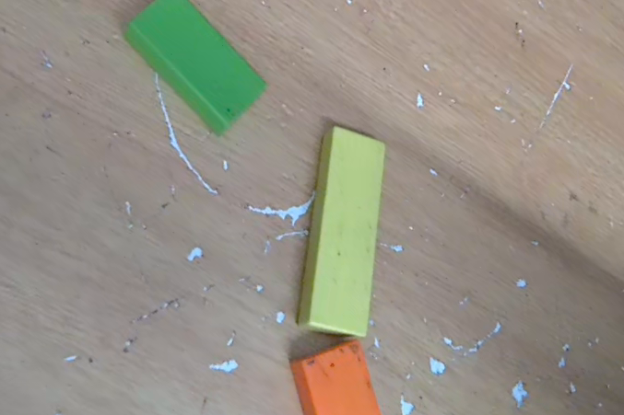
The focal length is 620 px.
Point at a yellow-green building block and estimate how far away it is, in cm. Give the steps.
Position in the image: (352, 157)
Opposite edges: (331, 333), (358, 134)
Size in the image = √((358 − 331)² + (333 − 134)²) = 201 px
True size ≈ 8.7 cm
Depth = focal length × true size / size in the image = 620 × 8.7 / 201 = 26.8 cm
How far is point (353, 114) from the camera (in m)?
0.32
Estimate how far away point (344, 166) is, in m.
0.29
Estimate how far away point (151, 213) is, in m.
0.26
